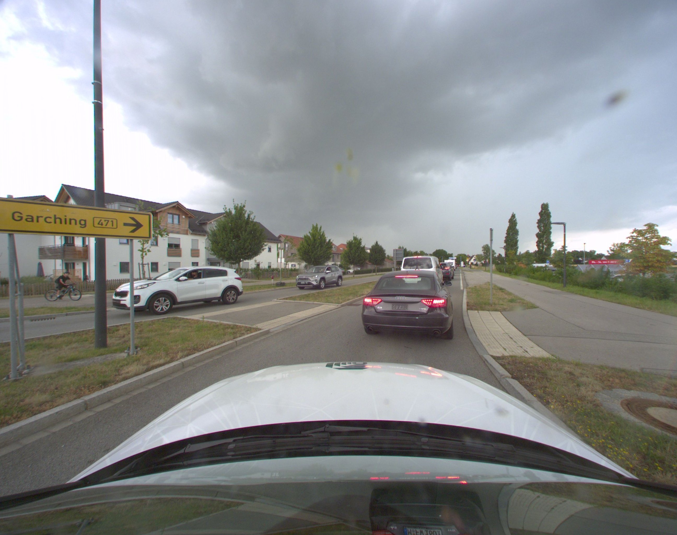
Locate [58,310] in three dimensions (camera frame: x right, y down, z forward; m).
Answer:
(-11.29, 1.74, 10.04)

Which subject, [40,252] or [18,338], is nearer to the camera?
[18,338]

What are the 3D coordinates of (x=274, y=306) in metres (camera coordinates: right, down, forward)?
(-2.64, 1.53, 9.69)

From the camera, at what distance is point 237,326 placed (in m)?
6.35

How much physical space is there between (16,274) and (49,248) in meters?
7.79

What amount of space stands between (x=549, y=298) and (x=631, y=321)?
4701 millimetres

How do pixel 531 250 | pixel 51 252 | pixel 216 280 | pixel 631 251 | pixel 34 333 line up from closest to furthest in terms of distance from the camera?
1. pixel 34 333
2. pixel 216 280
3. pixel 631 251
4. pixel 51 252
5. pixel 531 250

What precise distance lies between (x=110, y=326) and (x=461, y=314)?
9.37m

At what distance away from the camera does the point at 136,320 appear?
25.4 feet

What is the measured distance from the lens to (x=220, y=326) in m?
6.23

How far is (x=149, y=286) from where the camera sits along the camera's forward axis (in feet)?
27.3

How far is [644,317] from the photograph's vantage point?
6.65 metres

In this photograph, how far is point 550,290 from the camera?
46.1 feet

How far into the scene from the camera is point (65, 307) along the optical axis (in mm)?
11268

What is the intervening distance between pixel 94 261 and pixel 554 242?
3449 inches

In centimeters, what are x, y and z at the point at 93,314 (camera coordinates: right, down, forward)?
(-893, 170, 905)

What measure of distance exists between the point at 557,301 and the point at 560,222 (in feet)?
28.0

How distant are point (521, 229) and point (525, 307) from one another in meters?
72.7

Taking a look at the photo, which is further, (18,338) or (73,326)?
(73,326)

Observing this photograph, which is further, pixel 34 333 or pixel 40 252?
pixel 40 252

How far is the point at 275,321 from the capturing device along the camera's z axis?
7119 mm

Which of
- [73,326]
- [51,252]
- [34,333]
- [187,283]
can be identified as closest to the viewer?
[34,333]

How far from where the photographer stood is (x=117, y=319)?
7977 millimetres
